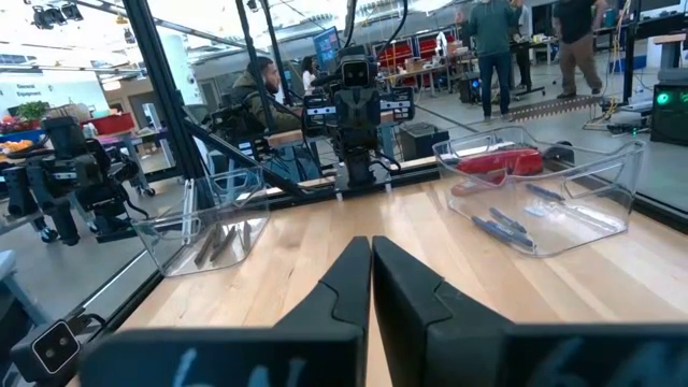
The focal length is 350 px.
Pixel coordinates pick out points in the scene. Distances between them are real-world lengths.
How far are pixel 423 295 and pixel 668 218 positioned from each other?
51.8cm

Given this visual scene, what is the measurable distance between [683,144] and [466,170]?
310.5 centimetres

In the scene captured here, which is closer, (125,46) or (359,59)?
(359,59)

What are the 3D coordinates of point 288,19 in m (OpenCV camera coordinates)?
(-0.679, -2.163, 4.390)

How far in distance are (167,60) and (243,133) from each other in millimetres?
1346

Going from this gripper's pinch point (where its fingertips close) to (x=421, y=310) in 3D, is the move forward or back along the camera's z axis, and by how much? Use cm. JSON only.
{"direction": "back", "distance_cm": 4.2}

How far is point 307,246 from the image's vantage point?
57.7cm

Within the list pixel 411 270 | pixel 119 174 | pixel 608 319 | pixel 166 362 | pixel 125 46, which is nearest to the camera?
pixel 166 362

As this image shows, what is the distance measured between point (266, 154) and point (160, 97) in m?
1.313

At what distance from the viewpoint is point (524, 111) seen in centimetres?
424.5

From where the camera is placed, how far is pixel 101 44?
13.514ft

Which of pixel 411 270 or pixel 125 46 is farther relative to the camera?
pixel 125 46

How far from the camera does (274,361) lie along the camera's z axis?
0.116 feet

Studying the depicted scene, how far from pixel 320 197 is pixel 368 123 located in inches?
10.27

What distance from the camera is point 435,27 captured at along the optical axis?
15.988 feet

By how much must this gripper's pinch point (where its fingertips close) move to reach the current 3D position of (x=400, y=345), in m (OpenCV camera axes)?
(0.003, 0.018, -0.026)

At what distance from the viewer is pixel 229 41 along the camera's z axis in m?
4.371

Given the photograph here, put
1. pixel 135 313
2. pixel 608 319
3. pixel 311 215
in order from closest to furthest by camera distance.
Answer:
pixel 608 319 → pixel 135 313 → pixel 311 215

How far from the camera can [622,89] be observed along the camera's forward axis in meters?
3.481

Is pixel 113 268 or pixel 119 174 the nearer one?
pixel 119 174

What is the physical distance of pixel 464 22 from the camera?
15.818 ft

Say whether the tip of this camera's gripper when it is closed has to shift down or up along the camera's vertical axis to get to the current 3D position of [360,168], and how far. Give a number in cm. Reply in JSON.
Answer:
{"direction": "up", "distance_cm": 6.9}

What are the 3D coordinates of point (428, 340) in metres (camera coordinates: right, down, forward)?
(0.016, 0.027, 0.063)

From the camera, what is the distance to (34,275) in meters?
2.944

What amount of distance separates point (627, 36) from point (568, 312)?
402.3cm

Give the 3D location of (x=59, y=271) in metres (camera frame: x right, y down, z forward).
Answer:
(-2.415, 0.682, 2.956)

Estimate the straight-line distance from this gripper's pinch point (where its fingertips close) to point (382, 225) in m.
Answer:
0.496
